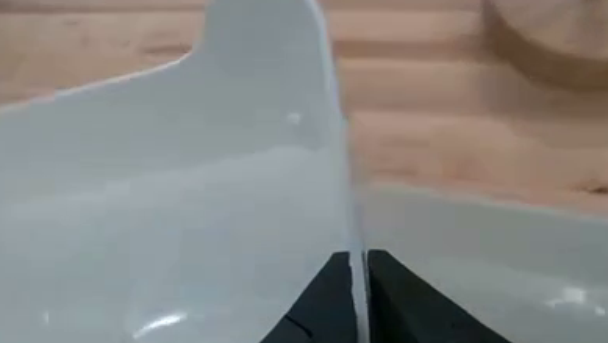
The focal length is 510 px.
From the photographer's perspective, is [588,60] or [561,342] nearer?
[561,342]

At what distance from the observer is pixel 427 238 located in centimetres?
30.6

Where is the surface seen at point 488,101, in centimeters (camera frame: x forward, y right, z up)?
(34.0, 12.4, 4.7)

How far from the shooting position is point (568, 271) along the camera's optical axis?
275mm

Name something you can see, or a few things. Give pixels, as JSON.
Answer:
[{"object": "white basket", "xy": [274, 154]}]

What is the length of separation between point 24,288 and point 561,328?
0.862 feet

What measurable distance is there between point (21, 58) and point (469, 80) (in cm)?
41.3

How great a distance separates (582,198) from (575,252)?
38 mm

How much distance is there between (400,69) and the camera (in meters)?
0.37

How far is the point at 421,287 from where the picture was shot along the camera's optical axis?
85 mm

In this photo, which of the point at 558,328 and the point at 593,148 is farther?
the point at 593,148

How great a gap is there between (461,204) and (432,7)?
16.1 centimetres

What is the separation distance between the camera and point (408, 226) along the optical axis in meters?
0.31

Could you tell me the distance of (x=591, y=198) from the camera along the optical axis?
0.971 feet

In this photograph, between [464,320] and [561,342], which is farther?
[561,342]

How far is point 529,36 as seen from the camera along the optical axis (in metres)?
0.31

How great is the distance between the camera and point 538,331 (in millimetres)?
264

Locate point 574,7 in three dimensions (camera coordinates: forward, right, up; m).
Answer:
(0.313, 0.168, 0.102)
